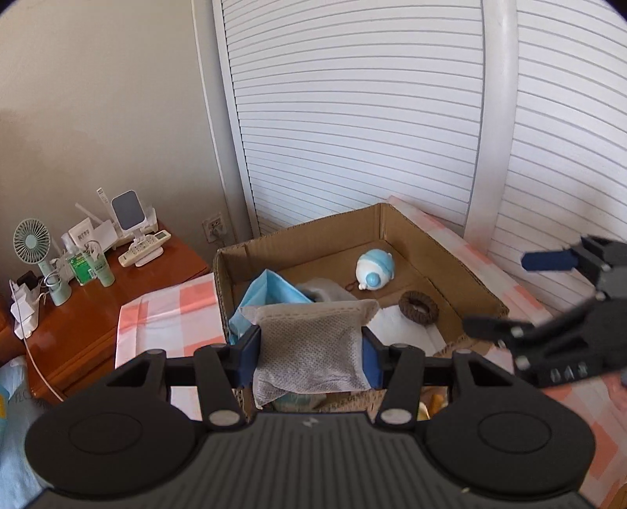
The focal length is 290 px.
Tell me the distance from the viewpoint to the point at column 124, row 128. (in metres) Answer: The depth is 0.641 m.
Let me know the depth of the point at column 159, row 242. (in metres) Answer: That's 0.601 m.
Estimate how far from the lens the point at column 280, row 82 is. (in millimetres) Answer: The point at column 280, row 82 sits about 626 mm away.
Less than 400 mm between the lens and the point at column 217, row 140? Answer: Nope.
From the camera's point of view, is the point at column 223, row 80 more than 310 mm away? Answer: Yep.
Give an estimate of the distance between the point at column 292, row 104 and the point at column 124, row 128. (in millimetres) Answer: 486 mm
